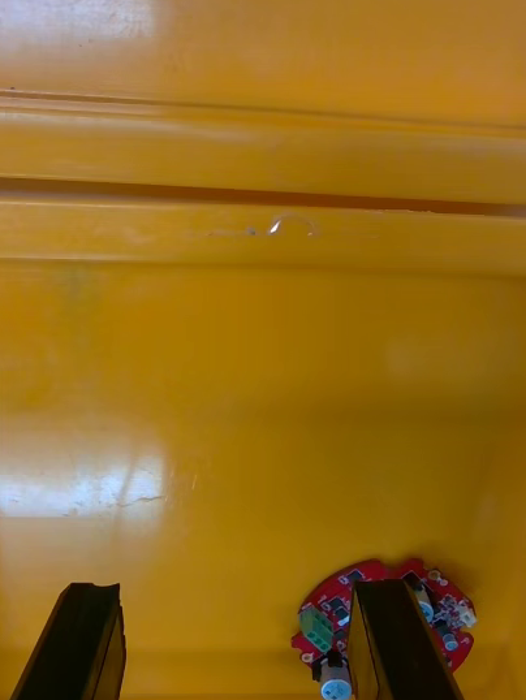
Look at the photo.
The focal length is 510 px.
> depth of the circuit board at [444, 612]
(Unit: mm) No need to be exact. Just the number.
260
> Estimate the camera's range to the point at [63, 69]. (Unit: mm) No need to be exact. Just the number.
164
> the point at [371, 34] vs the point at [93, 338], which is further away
point at [93, 338]
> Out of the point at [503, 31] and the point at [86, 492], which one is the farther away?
point at [86, 492]
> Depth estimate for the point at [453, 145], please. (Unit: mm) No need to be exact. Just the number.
121
